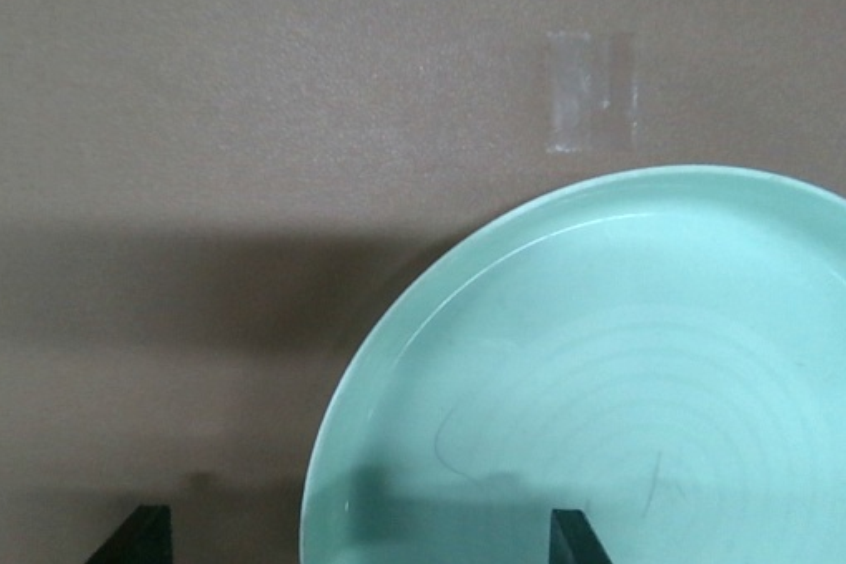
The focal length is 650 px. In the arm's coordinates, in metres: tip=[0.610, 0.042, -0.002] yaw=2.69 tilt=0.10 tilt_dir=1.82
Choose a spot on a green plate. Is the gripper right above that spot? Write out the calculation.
Green plate: at (680, 352)
Where the gripper would land: (363, 518)
Gap right in the image ≈ 0.085 m
Gap up in the image ≈ 0.041 m
Image right, in the arm's axes = (cos(yaw), sin(yaw)) = (cos(2.69), sin(2.69)) = (-0.900, 0.436)
Image up, in the arm's axes = (-sin(yaw), cos(yaw)) = (-0.436, -0.900)
Move = gap right × image right + gap up × image up = 0.085 × (-0.900, 0.436) + 0.041 × (-0.436, -0.900) = (-0.094, 0.000) m
Target = tip + move = (0.610, 0.042) + (-0.094, 0.000) = (0.516, 0.042) m
Distance to move = √((-0.094)² + 0.000²) = 0.094 m
Lined up (within 0.02 m)? 0.094 ≥ 0.02, so no
